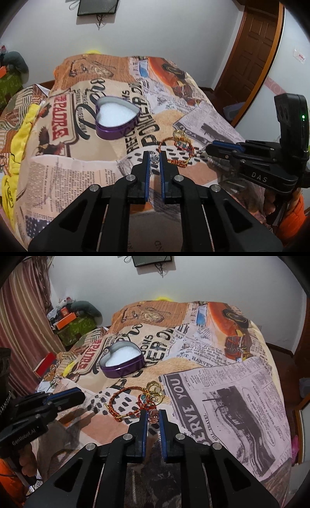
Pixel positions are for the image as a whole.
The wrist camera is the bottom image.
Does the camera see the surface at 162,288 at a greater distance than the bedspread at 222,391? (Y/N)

Y

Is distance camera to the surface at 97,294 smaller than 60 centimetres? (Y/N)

N

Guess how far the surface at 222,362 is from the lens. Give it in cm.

23.8 centimetres

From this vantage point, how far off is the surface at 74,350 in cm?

93.0 centimetres

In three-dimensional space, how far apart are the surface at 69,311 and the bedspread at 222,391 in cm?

170.8 centimetres

